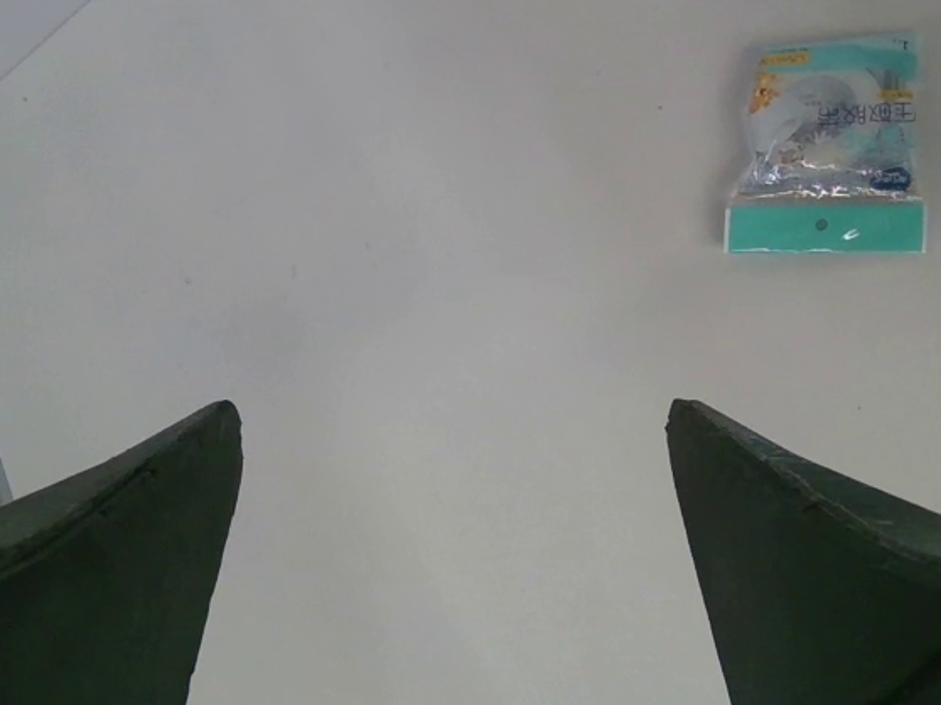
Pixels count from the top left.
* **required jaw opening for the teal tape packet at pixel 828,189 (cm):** 6.5
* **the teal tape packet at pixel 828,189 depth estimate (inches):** 11.9
